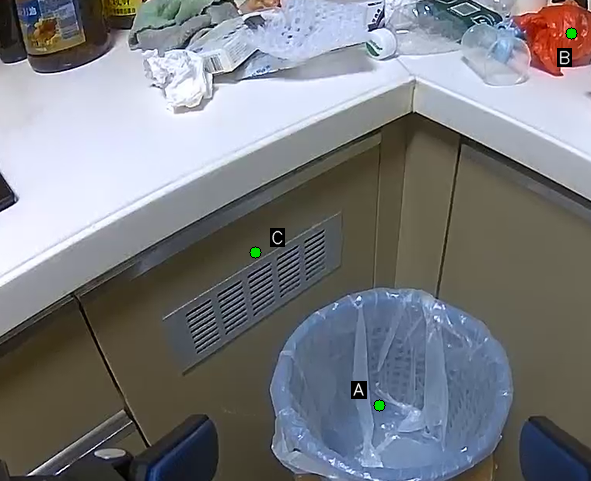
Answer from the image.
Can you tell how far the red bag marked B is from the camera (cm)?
~56.4 cm

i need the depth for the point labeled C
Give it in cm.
~57.0 cm

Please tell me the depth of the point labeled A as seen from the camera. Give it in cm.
~72.3 cm

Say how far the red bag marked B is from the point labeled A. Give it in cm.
~51.5 cm

